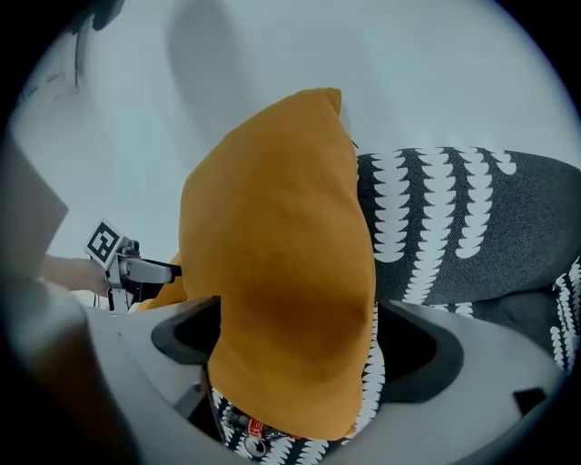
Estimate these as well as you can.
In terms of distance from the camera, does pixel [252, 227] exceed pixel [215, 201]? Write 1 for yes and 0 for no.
0

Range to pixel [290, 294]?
roughly 9.7 cm

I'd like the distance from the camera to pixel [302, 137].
roughly 10.3 cm

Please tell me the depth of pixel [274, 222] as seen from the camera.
roughly 10.6 cm

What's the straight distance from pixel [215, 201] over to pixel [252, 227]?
roughly 7.2 cm

